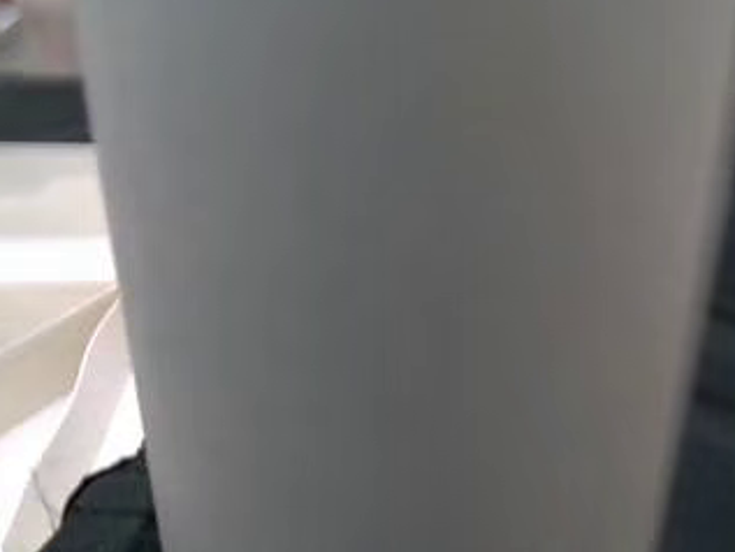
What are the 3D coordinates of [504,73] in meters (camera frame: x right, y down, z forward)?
(0.007, -0.010, 0.045)

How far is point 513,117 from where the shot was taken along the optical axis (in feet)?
0.151

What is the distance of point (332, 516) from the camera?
5.5cm

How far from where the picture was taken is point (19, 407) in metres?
0.391

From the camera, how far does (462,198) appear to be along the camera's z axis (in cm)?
4.8

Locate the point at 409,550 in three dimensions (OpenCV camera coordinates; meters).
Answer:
(0.002, 0.016, 0.055)

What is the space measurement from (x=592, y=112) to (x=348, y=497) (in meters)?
0.026

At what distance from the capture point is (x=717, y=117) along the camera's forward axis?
0.051 meters

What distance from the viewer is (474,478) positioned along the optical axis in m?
0.053

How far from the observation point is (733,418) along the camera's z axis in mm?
401

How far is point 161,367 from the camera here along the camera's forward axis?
5.9cm

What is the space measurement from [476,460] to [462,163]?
0.017 meters

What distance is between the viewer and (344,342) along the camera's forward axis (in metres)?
0.052

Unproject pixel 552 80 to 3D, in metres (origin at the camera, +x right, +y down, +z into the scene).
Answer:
(0.009, -0.009, 0.045)
